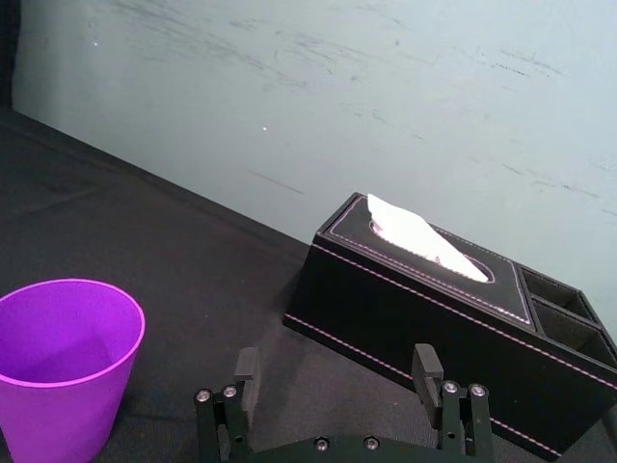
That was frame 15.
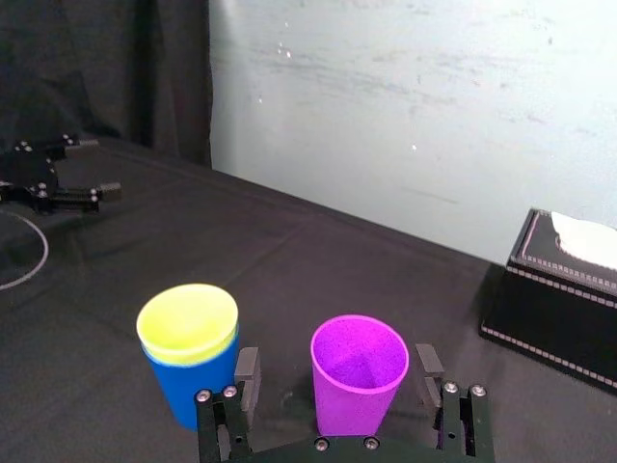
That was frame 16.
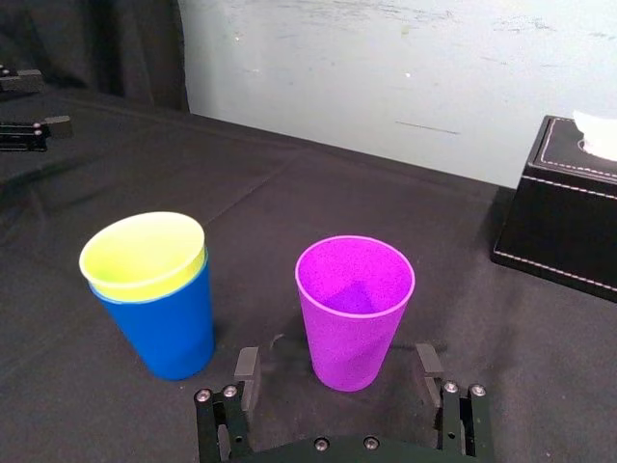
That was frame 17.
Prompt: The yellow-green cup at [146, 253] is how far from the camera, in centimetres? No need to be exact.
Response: 23

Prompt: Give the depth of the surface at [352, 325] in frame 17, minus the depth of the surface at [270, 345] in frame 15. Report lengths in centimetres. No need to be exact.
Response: -12

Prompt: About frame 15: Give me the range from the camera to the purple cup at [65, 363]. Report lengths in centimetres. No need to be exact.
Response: 20

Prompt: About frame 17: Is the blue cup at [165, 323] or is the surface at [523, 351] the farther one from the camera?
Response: surface at [523, 351]

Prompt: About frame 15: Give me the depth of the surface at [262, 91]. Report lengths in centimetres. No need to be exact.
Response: 68

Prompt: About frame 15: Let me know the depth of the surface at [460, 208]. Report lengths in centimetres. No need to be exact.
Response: 65

